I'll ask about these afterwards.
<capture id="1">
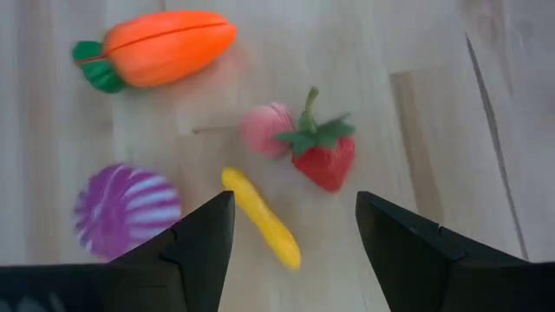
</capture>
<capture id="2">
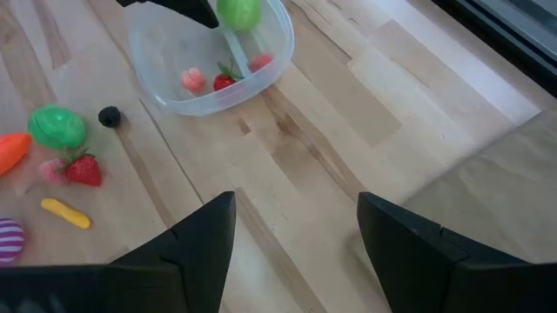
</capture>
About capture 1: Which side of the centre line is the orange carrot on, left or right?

left

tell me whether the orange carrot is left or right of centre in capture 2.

left

